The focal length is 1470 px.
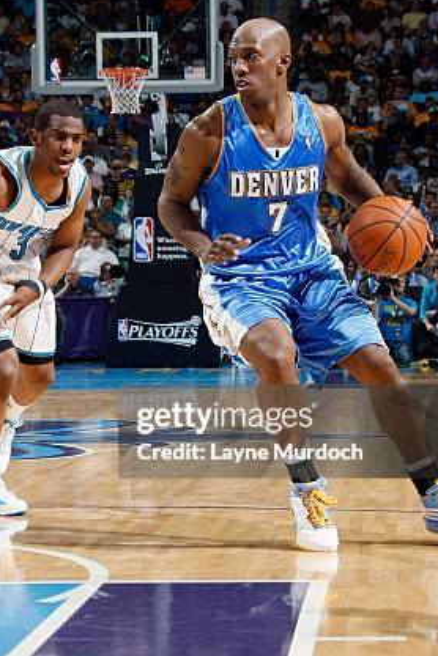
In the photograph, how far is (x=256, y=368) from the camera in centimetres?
599

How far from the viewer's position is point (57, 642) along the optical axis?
4316 millimetres

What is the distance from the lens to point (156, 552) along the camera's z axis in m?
5.86

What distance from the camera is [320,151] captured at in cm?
629

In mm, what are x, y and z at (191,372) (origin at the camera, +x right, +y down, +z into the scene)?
(-305, 487, 16325)

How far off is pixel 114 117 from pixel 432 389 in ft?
29.7

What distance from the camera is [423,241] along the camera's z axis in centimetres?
623

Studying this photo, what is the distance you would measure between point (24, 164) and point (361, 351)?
5.89ft

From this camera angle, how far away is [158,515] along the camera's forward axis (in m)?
6.83

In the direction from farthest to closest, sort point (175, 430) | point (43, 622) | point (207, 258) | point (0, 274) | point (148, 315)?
1. point (148, 315)
2. point (175, 430)
3. point (0, 274)
4. point (207, 258)
5. point (43, 622)

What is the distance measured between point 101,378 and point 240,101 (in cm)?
958

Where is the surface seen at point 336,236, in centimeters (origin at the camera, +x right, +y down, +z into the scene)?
(137, -107, 1720)

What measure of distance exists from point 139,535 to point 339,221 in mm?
11951

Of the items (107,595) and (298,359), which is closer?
(107,595)

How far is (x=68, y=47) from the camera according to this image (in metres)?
16.2

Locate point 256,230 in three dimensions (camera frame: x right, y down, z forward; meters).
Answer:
(0.16, -0.41, 6.19)

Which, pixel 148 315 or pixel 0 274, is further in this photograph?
pixel 148 315

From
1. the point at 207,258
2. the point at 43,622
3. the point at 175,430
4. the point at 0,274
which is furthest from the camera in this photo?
the point at 175,430

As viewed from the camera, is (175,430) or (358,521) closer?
(358,521)

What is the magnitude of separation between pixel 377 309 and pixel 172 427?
19.6ft

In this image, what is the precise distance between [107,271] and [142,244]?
3.88ft

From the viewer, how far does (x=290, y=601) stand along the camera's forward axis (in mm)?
4903

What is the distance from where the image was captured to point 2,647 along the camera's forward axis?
4243 mm
